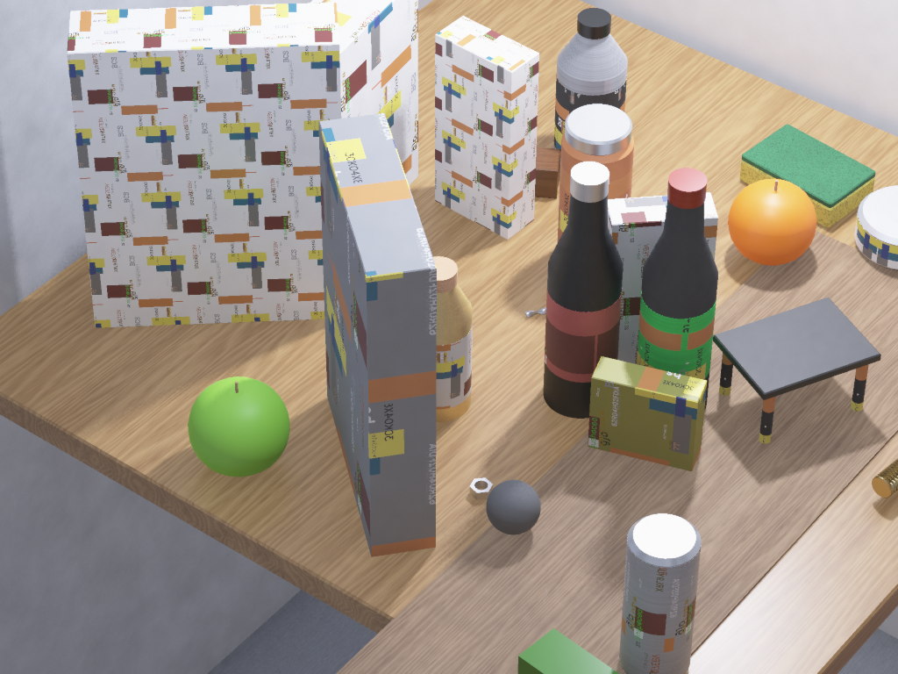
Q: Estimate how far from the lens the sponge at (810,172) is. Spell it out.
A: Eight feet.
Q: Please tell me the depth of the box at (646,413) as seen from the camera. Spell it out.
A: Seven feet.
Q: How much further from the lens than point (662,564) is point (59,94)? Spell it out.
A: One foot.
